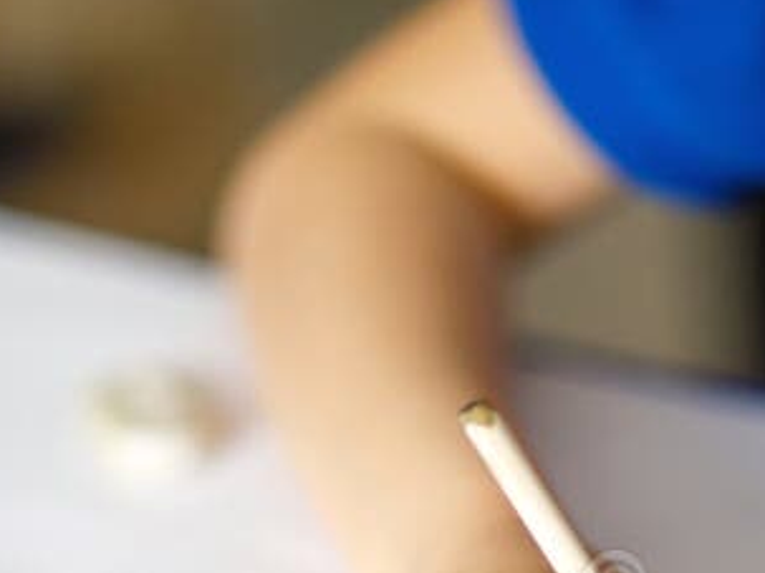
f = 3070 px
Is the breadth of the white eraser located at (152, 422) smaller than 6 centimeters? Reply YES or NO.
YES
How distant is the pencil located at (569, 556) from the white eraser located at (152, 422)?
about 19.3 centimeters
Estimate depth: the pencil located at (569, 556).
about 65.5 centimeters
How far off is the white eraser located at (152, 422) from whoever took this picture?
about 81.2 centimeters
